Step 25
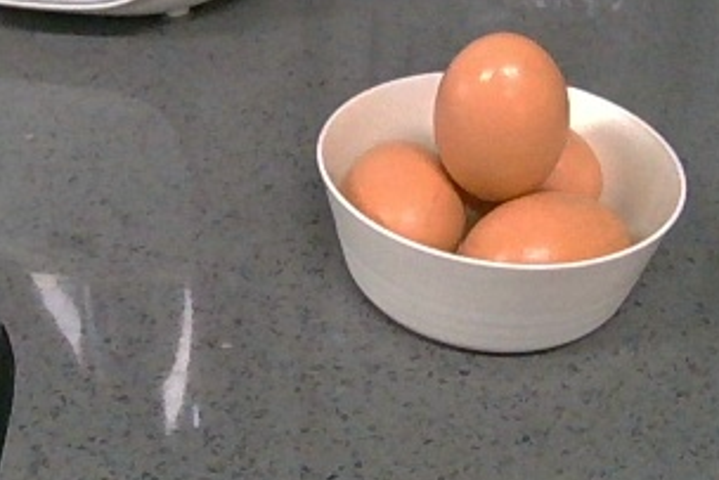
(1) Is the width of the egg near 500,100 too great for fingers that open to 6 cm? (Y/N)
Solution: N
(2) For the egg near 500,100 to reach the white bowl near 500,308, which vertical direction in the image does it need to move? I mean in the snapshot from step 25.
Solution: down
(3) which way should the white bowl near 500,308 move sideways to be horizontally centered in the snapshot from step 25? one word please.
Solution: left
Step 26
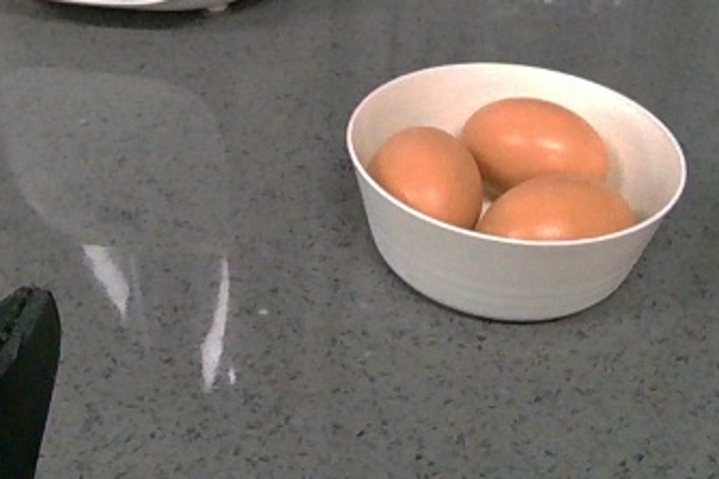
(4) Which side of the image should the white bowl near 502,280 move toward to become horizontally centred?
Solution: left
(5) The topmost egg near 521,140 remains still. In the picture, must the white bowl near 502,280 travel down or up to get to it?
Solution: up
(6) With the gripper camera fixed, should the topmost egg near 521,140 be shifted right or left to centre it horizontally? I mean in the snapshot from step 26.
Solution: left
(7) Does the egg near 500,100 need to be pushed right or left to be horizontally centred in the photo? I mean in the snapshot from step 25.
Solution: left
